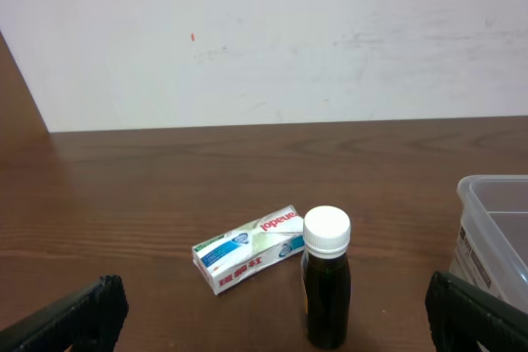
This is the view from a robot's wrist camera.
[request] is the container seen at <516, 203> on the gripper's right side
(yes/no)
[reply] Yes.
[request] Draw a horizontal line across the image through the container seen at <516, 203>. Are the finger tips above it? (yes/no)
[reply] No.
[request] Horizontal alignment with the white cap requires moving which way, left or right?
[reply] right
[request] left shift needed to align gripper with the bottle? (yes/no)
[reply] No.
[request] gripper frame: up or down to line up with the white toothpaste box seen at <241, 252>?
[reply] down
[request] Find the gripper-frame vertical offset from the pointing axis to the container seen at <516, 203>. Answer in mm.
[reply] 58 down
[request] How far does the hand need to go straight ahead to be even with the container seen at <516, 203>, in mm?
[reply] 146
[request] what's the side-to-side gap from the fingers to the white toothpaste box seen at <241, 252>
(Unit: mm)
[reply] 25 to the left
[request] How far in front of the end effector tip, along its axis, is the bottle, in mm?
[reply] 84
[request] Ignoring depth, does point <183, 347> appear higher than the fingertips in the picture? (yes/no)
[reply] No.
